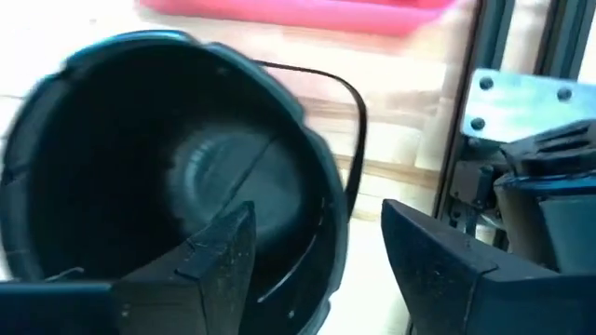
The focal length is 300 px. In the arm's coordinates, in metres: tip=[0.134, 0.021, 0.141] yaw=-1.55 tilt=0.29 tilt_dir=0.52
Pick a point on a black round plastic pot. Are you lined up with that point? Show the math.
Black round plastic pot: at (160, 135)
Going straight down, the gripper lands at: (333, 168)
Offset right in the image ≈ -0.131 m
Offset up in the image ≈ 0.030 m
Image right, in the arm's axes = (cos(yaw), sin(yaw)) = (cos(-1.55), sin(-1.55)) = (0.021, -1.000)
Image up, in the arm's axes = (-sin(yaw), cos(yaw)) = (1.000, 0.021)
Move = offset right · image right + offset up · image up = -0.131 · (0.021, -1.000) + 0.030 · (1.000, 0.021) = (0.027, 0.132) m
New position = tip + move = (0.134, 0.021) + (0.027, 0.132) = (0.161, 0.153) m
Length of the move = √(0.027² + 0.132²) = 0.135 m
Lined up (within 0.02 m)? 0.135 ≥ 0.02, so no
